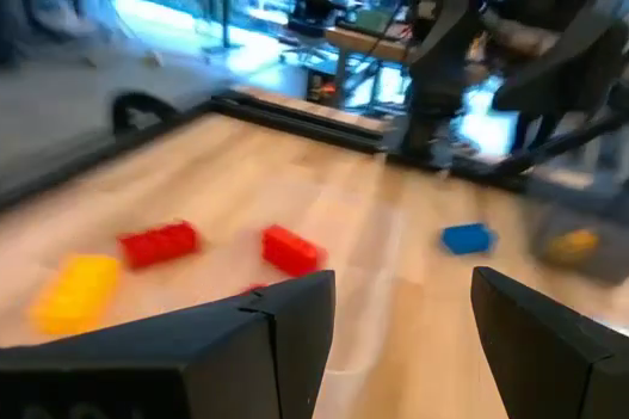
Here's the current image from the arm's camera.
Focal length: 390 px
Q: Scanning the photo from top to bottom, which of the red block near (158, 245) or the yellow-orange block near (68, 309) would you reach first?
A: the red block
Q: If you walked around to the far side and faced the camera, would the blue block near (468, 239) be on your left or right relative to the yellow-orange block near (68, 309)?
A: left
Q: Suppose the image is cut down the middle and the two halves trade places. Would the red block near (158, 245) then sit in the right-hand half?
A: yes
Q: Turn the photo upside down with a half-turn. Is the blue block near (468, 239) then to the left or right of the yellow-orange block near (68, 309)?
A: left
